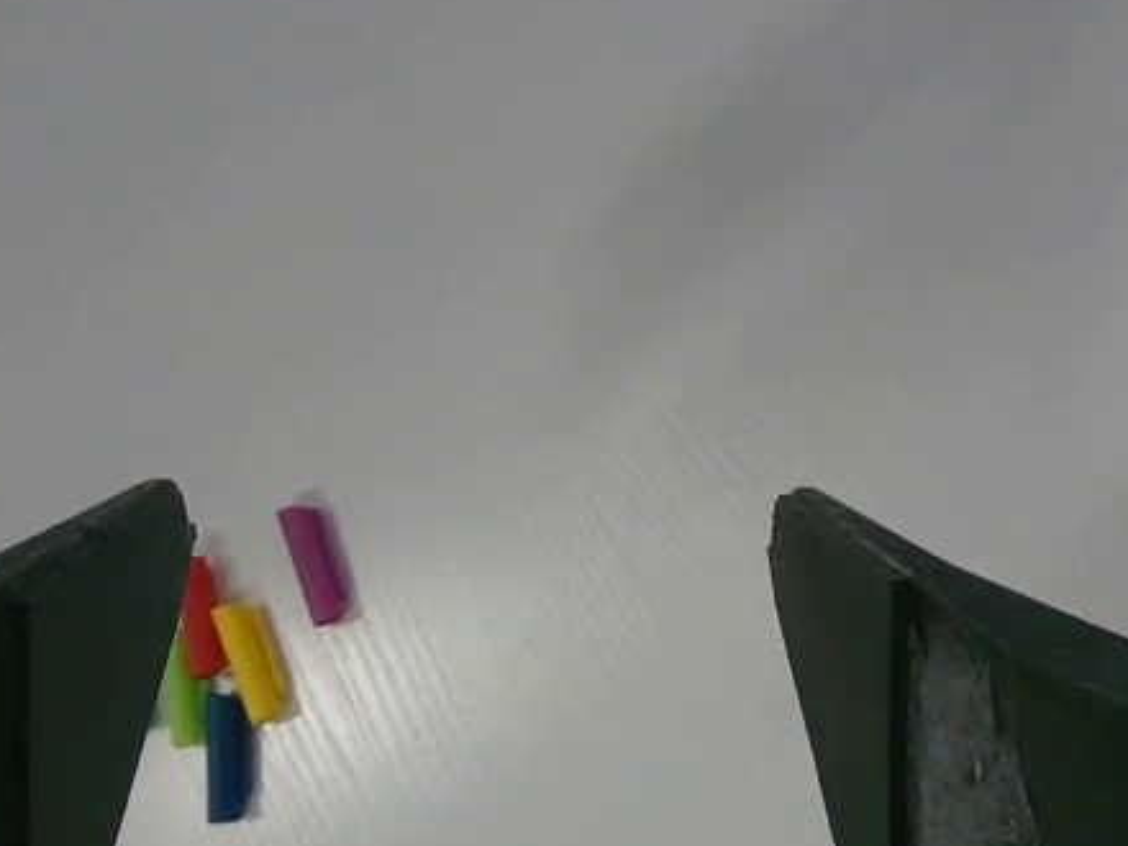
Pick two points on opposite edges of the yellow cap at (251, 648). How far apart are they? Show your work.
Physical size ≈ 4.1 cm
Edges: (235, 603), (276, 719)
Size in pixels = √((276 − 235)² + (719 − 603)²) = 123 px
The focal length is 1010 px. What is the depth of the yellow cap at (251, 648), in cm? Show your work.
Depth = focal length × physical size ÷ size in pixels = 1010 × 4.1 ÷ 123 = 33.7 cm
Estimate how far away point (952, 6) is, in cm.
30.5
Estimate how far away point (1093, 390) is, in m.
0.266
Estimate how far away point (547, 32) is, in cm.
35.9
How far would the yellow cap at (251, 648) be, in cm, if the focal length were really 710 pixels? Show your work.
Depth = focal length × physical size ÷ size in pixels = 710 × 4.1 ÷ 123 = 23.7 cm
